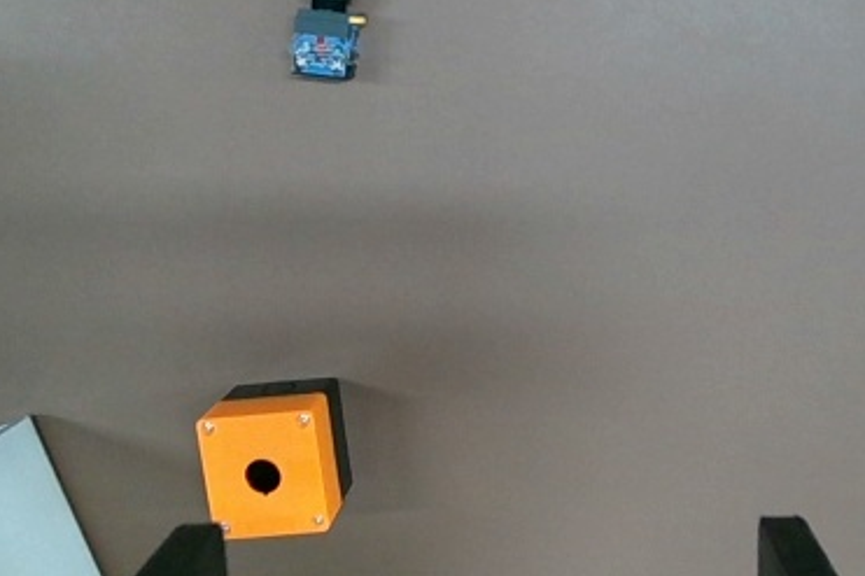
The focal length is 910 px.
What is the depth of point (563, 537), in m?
0.612
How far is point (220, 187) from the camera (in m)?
0.581
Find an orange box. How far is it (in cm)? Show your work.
Position in the image: (276, 460)
Edges: (266, 383), (282, 534)
Apparent size = √((282 − 266)² + (534 − 383)²) = 152 px
Actual size ≈ 9.5 cm
Distance from the camera = focal length × actual size ÷ apparent size = 910 × 9.5 ÷ 152 = 56.9 cm
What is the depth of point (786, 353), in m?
0.590
